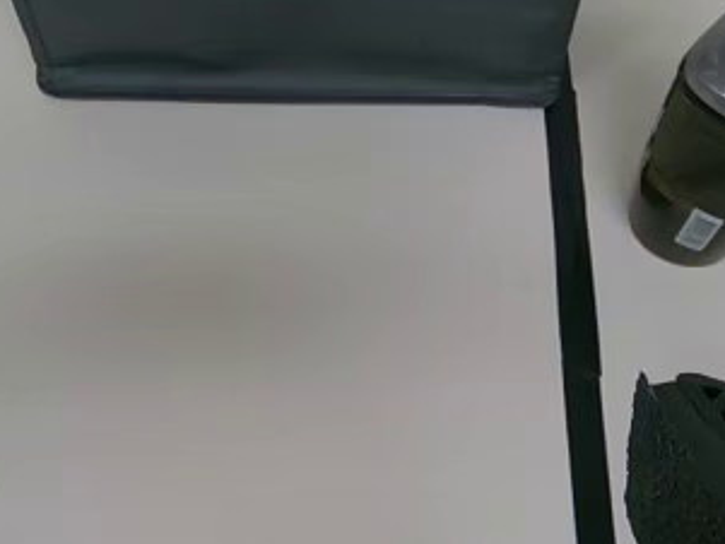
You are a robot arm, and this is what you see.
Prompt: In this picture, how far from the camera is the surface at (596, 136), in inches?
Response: 21.7

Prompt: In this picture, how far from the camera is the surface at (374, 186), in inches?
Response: 20.9

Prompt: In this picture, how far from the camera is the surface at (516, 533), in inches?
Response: 17.1

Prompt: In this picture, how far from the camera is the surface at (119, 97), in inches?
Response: 21.8

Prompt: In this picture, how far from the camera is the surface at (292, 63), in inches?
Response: 21.3

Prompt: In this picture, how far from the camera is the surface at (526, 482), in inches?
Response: 17.6

